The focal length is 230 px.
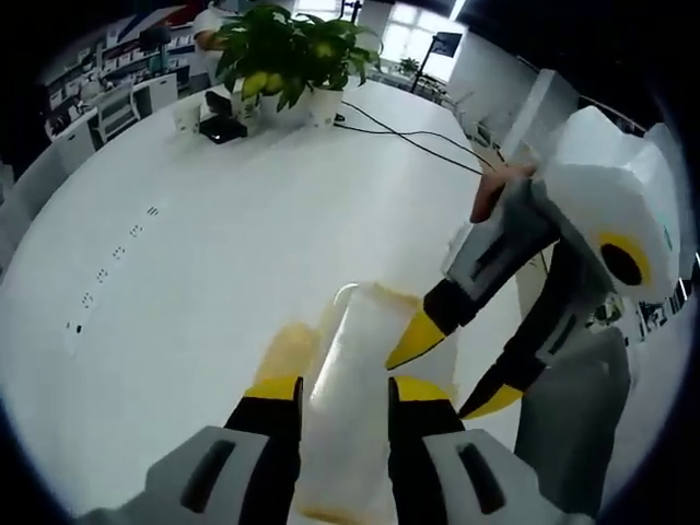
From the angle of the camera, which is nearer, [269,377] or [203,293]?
[269,377]

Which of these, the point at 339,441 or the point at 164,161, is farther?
the point at 164,161

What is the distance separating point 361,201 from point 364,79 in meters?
0.349

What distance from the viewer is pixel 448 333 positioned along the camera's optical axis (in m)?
0.109

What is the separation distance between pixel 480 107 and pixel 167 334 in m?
3.858

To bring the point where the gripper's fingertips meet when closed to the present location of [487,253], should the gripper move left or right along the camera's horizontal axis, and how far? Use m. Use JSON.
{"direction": "right", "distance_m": 0.069}

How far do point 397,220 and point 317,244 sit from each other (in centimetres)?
13.4

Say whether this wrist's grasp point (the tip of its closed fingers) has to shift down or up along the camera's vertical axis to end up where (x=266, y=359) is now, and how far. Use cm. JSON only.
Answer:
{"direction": "down", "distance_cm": 3.0}

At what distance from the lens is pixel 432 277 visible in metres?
0.291

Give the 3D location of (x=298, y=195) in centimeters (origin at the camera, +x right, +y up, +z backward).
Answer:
(-7.1, 11.2, -32.3)

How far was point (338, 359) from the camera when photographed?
20.9 centimetres

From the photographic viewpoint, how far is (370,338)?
0.228 metres

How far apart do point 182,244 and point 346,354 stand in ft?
0.773

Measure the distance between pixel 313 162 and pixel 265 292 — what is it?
26.7cm

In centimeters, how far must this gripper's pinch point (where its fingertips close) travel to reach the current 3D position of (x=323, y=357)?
9.0

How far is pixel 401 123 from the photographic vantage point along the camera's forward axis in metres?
0.647

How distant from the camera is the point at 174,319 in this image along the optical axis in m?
0.186

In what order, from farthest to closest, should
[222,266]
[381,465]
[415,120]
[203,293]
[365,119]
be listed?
[415,120]
[365,119]
[222,266]
[203,293]
[381,465]

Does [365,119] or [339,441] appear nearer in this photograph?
[339,441]

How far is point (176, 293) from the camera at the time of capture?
0.202 metres

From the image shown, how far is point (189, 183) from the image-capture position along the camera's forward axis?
0.296 m

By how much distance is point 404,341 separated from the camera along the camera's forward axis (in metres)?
0.124

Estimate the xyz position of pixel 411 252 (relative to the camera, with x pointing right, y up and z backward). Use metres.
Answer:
(0.090, 0.026, -0.307)

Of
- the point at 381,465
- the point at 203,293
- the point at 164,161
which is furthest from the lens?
the point at 164,161

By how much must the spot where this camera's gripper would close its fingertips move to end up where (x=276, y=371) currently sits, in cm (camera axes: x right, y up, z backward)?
(-6.1, -4.0, -6.5)

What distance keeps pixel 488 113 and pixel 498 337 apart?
3.663 meters

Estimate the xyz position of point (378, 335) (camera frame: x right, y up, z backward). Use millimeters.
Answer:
(34, -66, -231)
